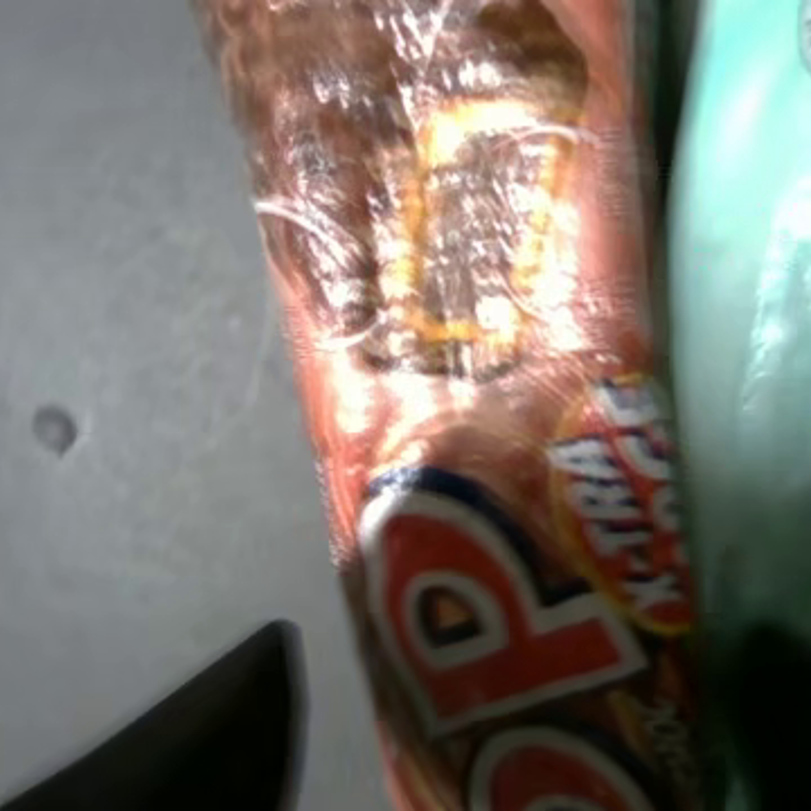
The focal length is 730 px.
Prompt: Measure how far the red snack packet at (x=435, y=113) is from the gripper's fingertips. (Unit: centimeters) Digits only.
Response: 7

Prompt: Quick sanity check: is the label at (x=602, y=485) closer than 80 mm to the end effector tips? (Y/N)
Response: Y.

